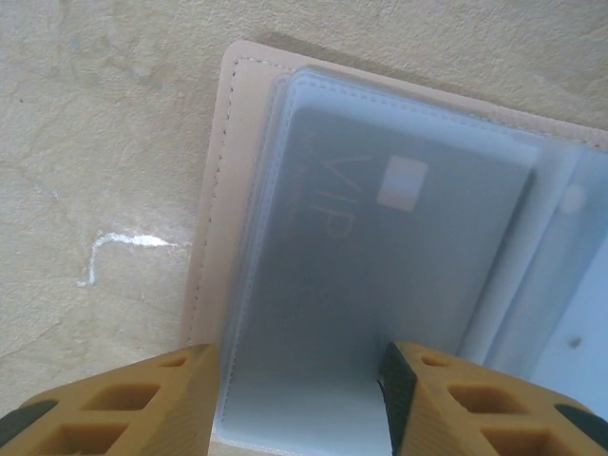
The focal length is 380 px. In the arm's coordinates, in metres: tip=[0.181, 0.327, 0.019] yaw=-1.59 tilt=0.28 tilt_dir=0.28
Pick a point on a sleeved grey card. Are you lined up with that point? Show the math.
Sleeved grey card: pixel (380, 237)
Going straight down, the gripper lands at: (305, 354)
Error right in the image ≈ 0.018 m
Error up in the image ≈ 0.031 m
Image right, in the arm's axes = (cos(yaw), sin(yaw)) = (cos(-1.59), sin(-1.59)) = (-0.019, -1.000)
Image up, in the arm's axes = (-sin(yaw), cos(yaw)) = (1.000, -0.019)
Move = error right × image right + error up × image up = 0.018 × (-0.019, -1.000) + 0.031 × (1.000, -0.019) = (0.031, -0.019) m
Goal = tip + move = (0.181, 0.327) + (0.031, -0.019) = (0.212, 0.308) m
Length of the move = √(0.031² + (-0.019)²) = 0.036 m
Lined up (within 0.02 m)? 0.036 ≥ 0.02, so no
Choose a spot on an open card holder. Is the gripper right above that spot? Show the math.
Open card holder: pixel (209, 190)
Going straight down, the gripper lands at: (305, 354)
Error right in the image ≈ -0.025 m
Error up in the image ≈ 0.042 m
Image right, in the arm's axes = (cos(yaw), sin(yaw)) = (cos(-1.59), sin(-1.59)) = (-0.019, -1.000)
Image up, in the arm's axes = (-sin(yaw), cos(yaw)) = (1.000, -0.019)
Move = error right × image right + error up × image up = -0.025 × (-0.019, -1.000) + 0.042 × (1.000, -0.019) = (0.042, 0.024) m
Goal = tip + move = (0.181, 0.327) + (0.042, 0.024) = (0.223, 0.351) m
Length of the move = √(0.042² + 0.024²) = 0.048 m
Lined up (within 0.02 m)? 0.048 ≥ 0.02, so no
